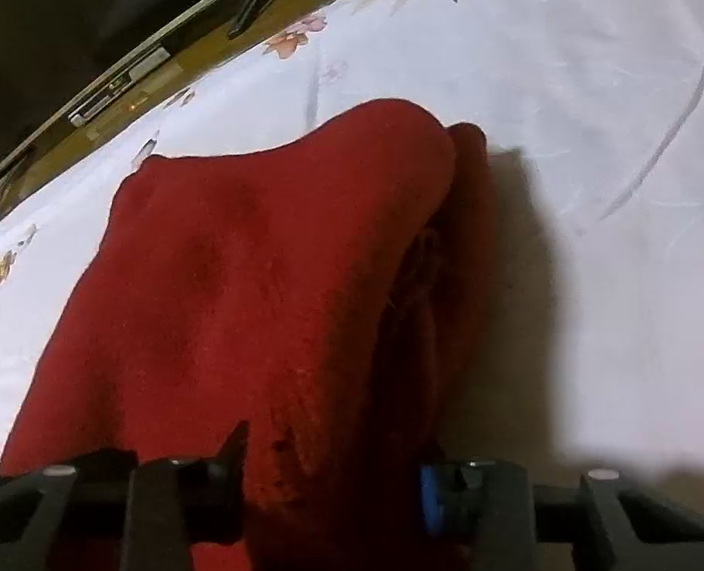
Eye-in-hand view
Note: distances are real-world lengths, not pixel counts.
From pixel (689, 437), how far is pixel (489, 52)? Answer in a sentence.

A straight line from pixel (689, 437) to pixel (489, 52) would be 232 millimeters long.

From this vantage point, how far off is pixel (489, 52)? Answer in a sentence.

Pixel (489, 52) lies at roughly 290 millimeters from the camera.

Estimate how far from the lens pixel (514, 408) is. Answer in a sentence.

Looking through the camera, pixel (514, 408) is about 167 millimeters away.

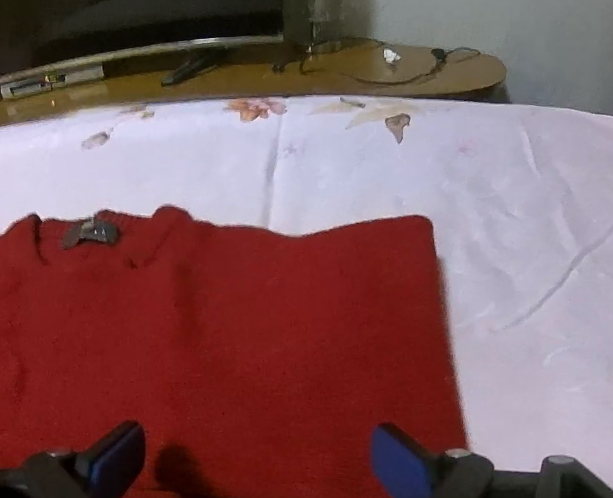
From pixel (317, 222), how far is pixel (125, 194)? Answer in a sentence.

A straight line from pixel (317, 222) to pixel (125, 194) would be 158 millimeters long.

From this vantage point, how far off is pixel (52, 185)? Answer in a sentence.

Pixel (52, 185) lies at roughly 374 millimeters from the camera.

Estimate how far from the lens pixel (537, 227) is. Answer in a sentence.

Looking through the camera, pixel (537, 227) is about 315 millimeters away.

